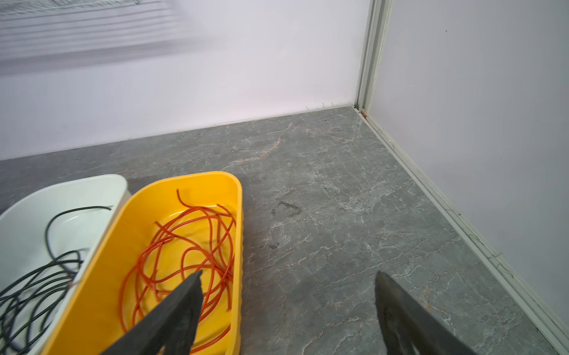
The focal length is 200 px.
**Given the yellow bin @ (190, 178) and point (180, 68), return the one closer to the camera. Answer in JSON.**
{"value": "yellow bin @ (190, 178)"}

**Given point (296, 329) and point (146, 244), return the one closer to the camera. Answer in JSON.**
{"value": "point (296, 329)"}

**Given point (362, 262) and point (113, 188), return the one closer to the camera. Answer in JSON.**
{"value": "point (362, 262)"}

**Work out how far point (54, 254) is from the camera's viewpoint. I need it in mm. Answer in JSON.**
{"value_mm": 297}

